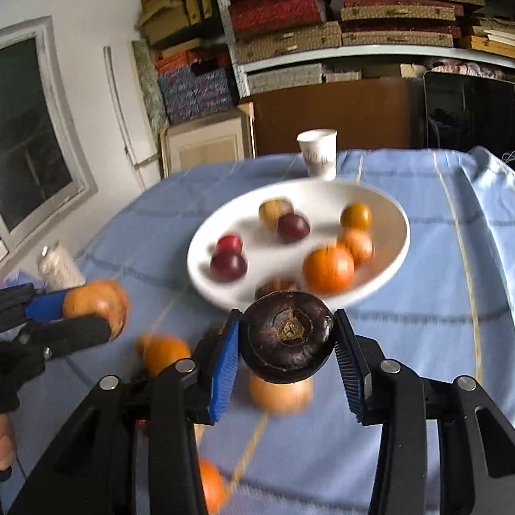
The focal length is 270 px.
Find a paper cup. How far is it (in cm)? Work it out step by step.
Location: (317, 158)
Edge pixels: (302, 154), (336, 154)
Size in pixels = 336 − 302 = 34 px
Physical size ≈ 6.2 cm
Distance = focal length × physical size ÷ size in pixels = 270 × 6.2 ÷ 34 = 49.2 cm
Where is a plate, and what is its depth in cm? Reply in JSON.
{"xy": [398, 231], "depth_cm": 27.2}
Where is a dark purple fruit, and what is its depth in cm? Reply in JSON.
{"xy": [287, 336], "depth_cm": 10.5}
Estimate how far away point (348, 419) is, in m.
0.157
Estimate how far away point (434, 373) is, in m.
0.168
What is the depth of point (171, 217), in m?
0.478
